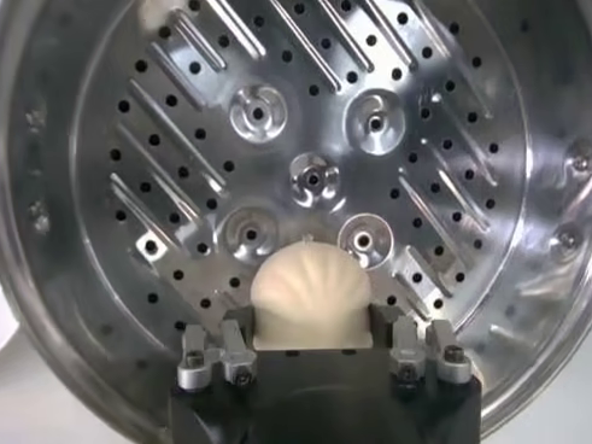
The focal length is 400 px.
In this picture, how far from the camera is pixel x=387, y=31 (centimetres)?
about 23.7 centimetres
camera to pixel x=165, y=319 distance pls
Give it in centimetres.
about 25.2 centimetres
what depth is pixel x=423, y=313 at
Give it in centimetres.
about 26.8 centimetres
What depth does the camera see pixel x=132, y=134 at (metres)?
about 0.233 metres
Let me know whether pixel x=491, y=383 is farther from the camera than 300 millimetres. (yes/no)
no
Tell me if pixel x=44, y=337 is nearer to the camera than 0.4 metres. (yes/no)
yes
